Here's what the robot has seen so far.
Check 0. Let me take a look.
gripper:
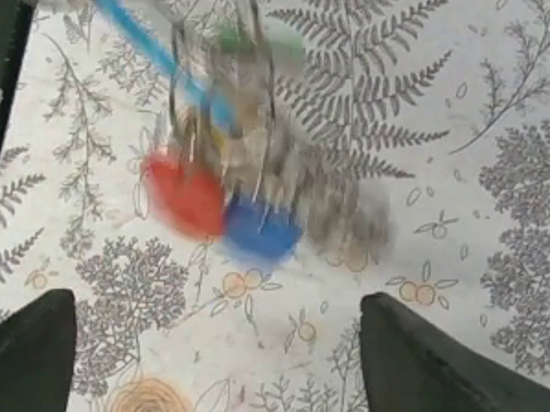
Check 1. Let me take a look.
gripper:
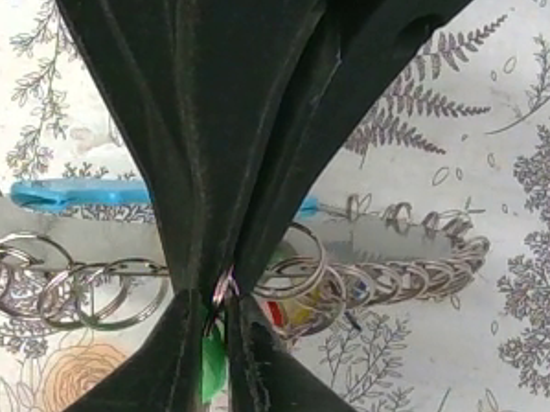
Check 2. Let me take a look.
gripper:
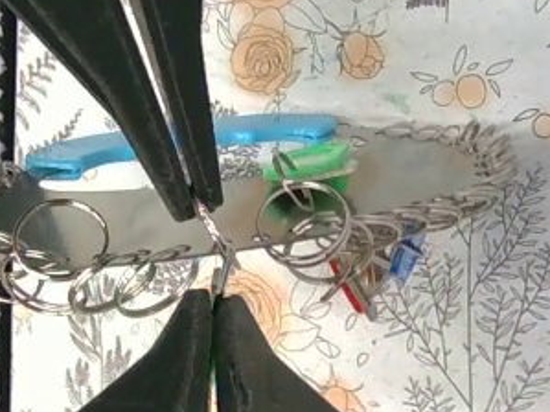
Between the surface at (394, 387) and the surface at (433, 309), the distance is 35mm.
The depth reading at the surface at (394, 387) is 288mm.
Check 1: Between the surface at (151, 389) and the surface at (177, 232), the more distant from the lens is the surface at (177, 232).
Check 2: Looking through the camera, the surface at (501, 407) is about 280mm away.
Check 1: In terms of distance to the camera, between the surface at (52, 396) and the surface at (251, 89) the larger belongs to the surface at (52, 396).
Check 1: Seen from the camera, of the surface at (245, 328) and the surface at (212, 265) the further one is the surface at (212, 265).
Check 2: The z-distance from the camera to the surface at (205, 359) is 105mm.
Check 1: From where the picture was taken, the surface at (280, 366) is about 102mm away.
